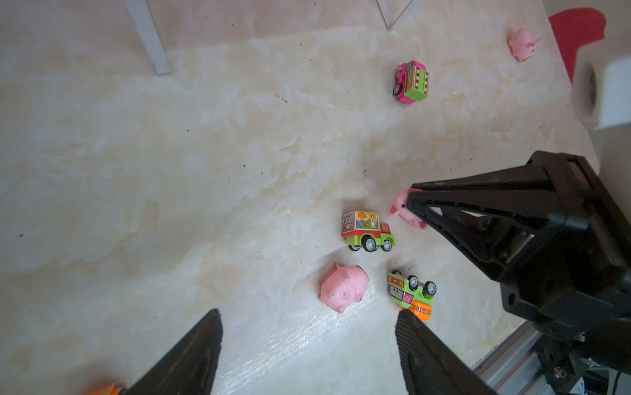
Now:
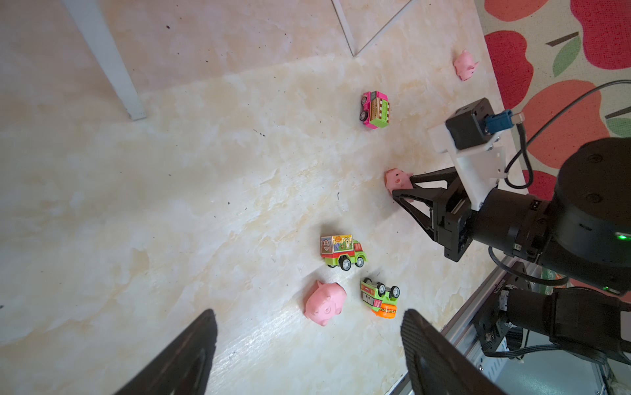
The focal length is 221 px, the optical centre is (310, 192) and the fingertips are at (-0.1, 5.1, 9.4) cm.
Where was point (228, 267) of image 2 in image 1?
[239, 233]
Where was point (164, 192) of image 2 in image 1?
[181, 147]
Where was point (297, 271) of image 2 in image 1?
[314, 248]
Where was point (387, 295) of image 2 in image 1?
[420, 290]
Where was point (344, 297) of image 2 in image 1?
[366, 283]
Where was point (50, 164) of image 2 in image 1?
[79, 108]
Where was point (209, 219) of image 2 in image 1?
[223, 179]
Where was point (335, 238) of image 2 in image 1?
[358, 214]
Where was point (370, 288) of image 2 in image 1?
[399, 279]
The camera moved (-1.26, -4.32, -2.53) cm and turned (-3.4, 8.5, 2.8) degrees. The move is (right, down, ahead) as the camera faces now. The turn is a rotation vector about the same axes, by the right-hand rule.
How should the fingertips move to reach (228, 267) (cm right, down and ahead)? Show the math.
In image 1: (239, 233)
Lens distortion: small
Corrected for the turn = (239, 233) rotated by (3.4, -8.5, -2.8) degrees = (204, 226)
Shift in y = 226 - 267 = -41 px
Pixels from centre = 226 - 192 = 34 px
Depth = (focal length · move down - pixels from centre · move ahead) / shift = (221 · (-4.32) - 34 · (-2.53)) / (-41) = (-954.72 - (-86.02)) / (-41) = -868.7 / (-41) = 21.2 cm
Right of the camera ≈ -7.9 cm
Down from the camera ≈ 6.7 cm
Offset = (right, down, depth) - fingertips = (-7.9, 6.7, 21.2) - (-0.1, 5.1, 9.4) = (-7.8, 1.6, 11.8) cm
If I closed now, would that point be between the fingertips? no
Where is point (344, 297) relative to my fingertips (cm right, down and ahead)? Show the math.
In image 1: (366, 283)
Lens distortion: small
Corrected for the turn = (366, 283) rotated by (3.4, -8.5, -2.8) degrees = (335, 264)
Shift in y = 264 - 297 = -33 px
Pixels from centre = 264 - 192 = 72 px
Depth = (focal length · move down - pixels from centre · move ahead) / shift = (221 · (-4.32) - 72 · (-2.53)) / (-33) = (-954.72 - (-182.16)) / (-33) = -772.56 / (-33) = 23.4 cm
Right of the camera ≈ 3.6 cm
Down from the camera ≈ 10.4 cm
Offset = (right, down, depth) - fingertips = (3.6, 10.4, 23.4) - (-0.1, 5.1, 9.4) = (3.7, 5.3, 14.0) cm
If I closed now, would that point be between the fingertips? no
